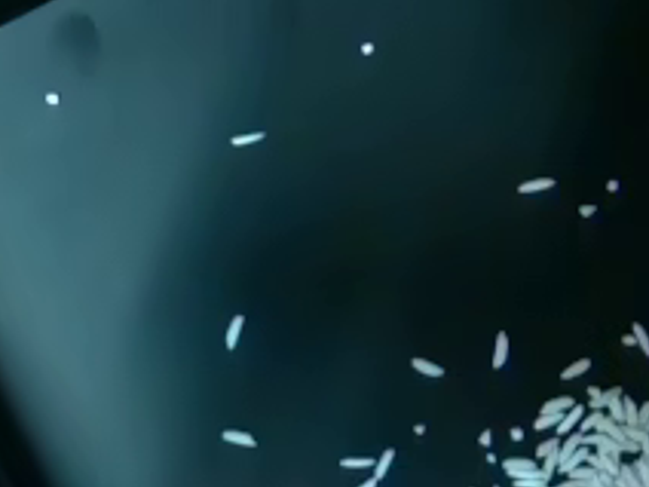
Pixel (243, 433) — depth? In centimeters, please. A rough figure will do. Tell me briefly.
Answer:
The depth is 20 centimetres.
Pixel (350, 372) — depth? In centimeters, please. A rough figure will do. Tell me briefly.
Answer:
The depth is 20 centimetres.
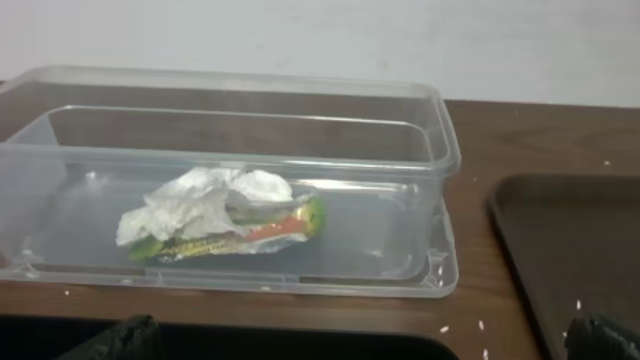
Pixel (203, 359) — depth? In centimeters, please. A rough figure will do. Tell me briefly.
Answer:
The depth is 26 centimetres.
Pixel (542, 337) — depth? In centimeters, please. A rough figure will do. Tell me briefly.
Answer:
The depth is 28 centimetres.
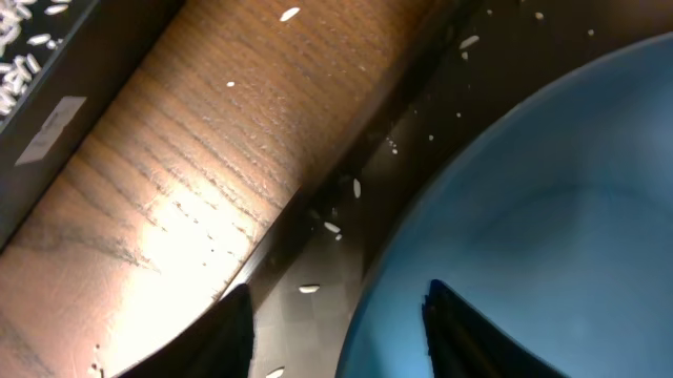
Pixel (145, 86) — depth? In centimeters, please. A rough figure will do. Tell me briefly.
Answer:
The depth is 12 centimetres.
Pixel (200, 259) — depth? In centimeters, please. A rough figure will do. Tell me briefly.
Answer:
The depth is 12 centimetres.
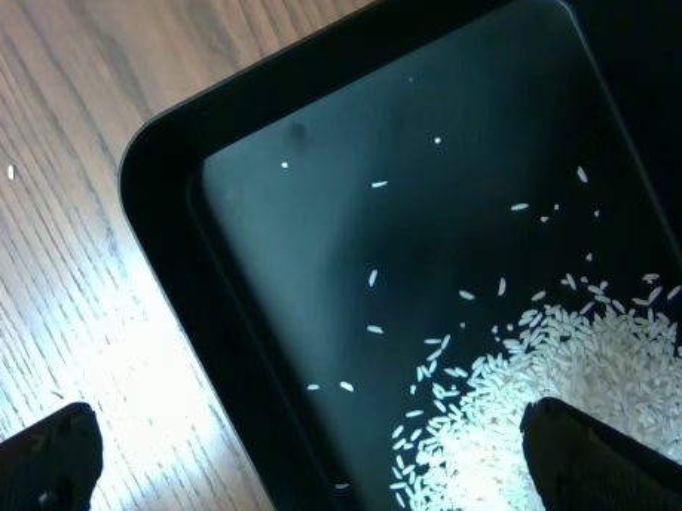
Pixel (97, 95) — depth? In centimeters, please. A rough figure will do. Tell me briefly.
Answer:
The depth is 19 centimetres.
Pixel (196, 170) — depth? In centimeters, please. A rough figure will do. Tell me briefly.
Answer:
The depth is 19 centimetres.
